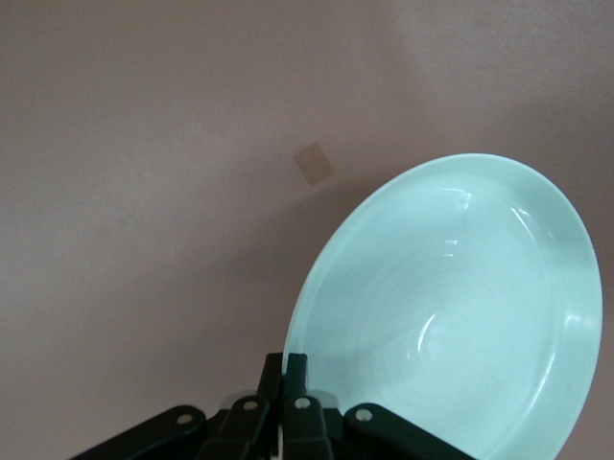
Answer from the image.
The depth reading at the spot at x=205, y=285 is 363 mm.
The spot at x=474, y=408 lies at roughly 191 mm from the camera.
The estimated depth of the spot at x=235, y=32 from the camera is 277 mm.
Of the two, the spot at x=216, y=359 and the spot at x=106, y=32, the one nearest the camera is the spot at x=106, y=32.
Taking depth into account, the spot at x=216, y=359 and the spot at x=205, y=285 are 90 mm apart.
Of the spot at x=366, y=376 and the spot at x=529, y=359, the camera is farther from the spot at x=529, y=359.
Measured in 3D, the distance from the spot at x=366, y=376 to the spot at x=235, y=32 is 256 mm.
